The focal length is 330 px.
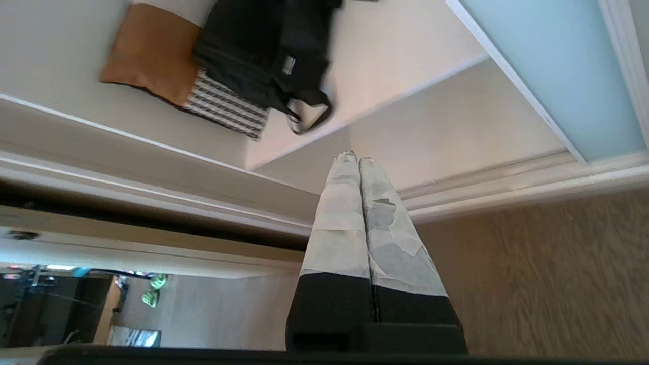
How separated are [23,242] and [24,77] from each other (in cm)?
42.0

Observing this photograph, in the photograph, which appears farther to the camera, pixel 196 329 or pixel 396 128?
pixel 196 329

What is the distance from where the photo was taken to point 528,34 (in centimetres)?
37.6

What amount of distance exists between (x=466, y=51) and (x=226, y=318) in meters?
1.910

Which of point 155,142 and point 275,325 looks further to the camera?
point 275,325

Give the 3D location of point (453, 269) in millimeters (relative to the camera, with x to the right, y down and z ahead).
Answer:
(379, 268, 981)

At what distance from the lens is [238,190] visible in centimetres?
97.7

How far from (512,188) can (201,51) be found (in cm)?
85.4

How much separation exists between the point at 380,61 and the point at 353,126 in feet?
2.267

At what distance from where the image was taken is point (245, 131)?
3.087 ft

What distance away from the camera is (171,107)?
0.870 m

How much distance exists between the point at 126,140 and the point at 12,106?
20.9cm

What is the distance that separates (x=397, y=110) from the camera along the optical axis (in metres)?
1.197

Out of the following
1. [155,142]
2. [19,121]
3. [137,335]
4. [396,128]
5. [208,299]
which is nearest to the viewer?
[19,121]

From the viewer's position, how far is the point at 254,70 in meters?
0.770

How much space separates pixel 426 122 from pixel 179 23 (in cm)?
78.0

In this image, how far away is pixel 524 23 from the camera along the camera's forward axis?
1.182 feet

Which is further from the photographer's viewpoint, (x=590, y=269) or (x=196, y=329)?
(x=196, y=329)

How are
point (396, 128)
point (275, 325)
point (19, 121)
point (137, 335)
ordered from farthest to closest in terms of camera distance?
point (137, 335)
point (275, 325)
point (396, 128)
point (19, 121)

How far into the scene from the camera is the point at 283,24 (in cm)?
75.4

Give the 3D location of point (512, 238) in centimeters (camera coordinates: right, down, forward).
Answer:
(50.6, 15.6, 89.0)

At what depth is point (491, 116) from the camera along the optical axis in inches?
36.98

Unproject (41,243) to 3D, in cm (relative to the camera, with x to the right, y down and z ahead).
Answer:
(-73.4, 15.9, 82.1)
